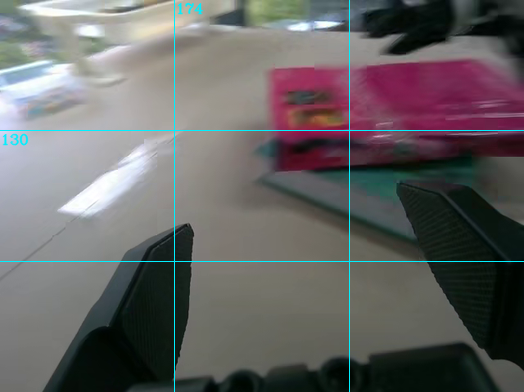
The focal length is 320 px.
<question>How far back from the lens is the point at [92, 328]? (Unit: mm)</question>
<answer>60 millimetres</answer>
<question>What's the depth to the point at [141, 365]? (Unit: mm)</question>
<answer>66 millimetres</answer>
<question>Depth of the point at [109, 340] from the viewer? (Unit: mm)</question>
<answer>62 millimetres</answer>
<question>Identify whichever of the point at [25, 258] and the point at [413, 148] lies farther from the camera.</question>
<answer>The point at [413, 148]</answer>
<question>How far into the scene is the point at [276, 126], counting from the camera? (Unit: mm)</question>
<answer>289 millimetres</answer>
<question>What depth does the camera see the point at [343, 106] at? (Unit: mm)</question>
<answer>307 millimetres</answer>
